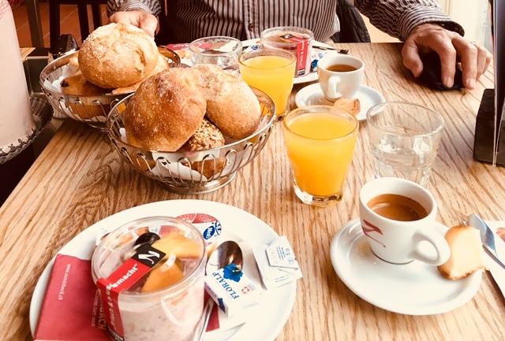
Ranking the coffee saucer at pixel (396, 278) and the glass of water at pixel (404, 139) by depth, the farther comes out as the glass of water.
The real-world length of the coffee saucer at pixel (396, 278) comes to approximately twelve centimetres.
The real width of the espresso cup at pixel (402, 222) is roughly seven centimetres.
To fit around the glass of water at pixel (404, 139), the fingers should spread eight centimetres.
